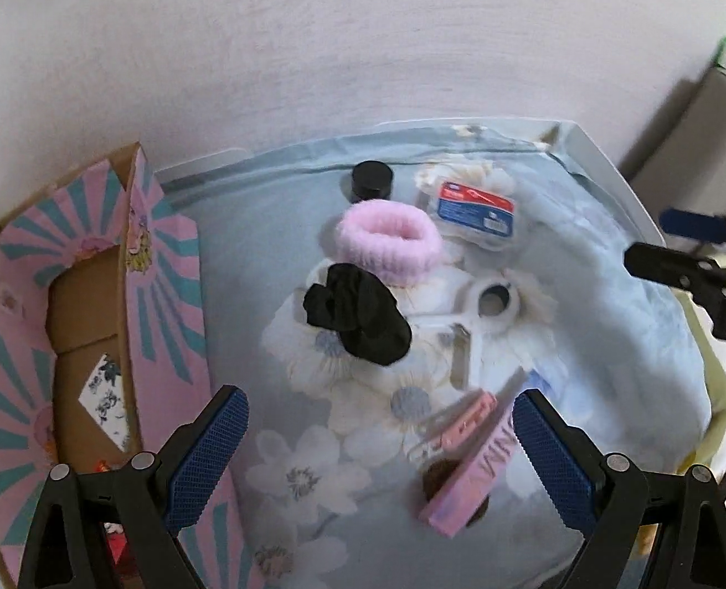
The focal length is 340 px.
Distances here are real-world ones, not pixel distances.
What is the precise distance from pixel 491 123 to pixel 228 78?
28.5 centimetres

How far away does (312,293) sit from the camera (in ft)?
0.71

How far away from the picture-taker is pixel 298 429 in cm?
20.1

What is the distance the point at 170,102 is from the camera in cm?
21.7

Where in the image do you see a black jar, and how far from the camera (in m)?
[372,180], 0.286 m

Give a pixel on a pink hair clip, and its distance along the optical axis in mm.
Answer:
(465, 418), 212 mm

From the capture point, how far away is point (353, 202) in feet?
0.96

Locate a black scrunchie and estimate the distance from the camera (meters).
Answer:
(360,318), 0.205 meters

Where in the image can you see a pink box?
(473, 481)

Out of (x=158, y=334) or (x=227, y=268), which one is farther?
(x=227, y=268)

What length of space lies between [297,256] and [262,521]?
19.2 cm

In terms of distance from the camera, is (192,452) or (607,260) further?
(607,260)

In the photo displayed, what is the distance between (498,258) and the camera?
0.28 meters

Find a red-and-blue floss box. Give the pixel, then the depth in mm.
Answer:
[476, 210], 286 mm

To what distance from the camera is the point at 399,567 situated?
0.525 feet

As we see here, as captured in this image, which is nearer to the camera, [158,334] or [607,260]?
[158,334]

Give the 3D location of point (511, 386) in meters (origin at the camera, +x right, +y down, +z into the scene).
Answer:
(0.109, 0.066, 0.226)

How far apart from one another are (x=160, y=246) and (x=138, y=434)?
0.13 metres

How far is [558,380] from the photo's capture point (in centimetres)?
22.9

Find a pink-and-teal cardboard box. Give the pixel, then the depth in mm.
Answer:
[166, 291], 186 mm

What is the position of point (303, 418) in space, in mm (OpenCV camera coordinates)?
(-38, 79, 204)

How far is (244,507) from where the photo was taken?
171 mm

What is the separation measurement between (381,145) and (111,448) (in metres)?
0.36
